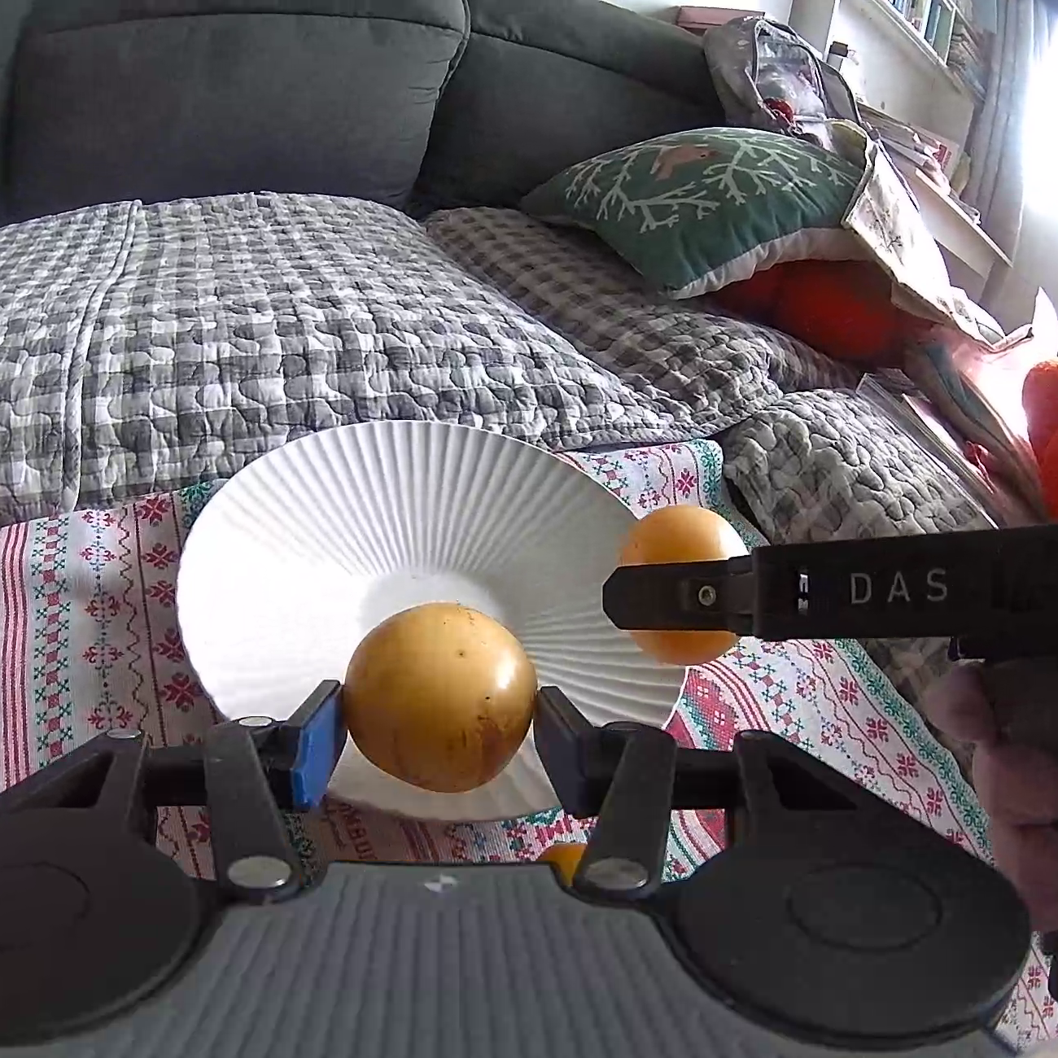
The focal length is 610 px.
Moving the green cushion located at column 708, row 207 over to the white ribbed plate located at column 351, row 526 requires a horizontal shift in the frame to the left.
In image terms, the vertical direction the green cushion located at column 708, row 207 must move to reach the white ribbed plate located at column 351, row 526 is down.
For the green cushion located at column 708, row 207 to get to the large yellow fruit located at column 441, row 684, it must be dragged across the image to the left.
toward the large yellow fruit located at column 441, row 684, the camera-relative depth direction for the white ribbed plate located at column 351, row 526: closer
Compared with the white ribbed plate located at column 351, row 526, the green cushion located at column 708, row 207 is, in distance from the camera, farther.
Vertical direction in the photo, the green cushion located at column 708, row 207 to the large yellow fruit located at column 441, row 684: down.
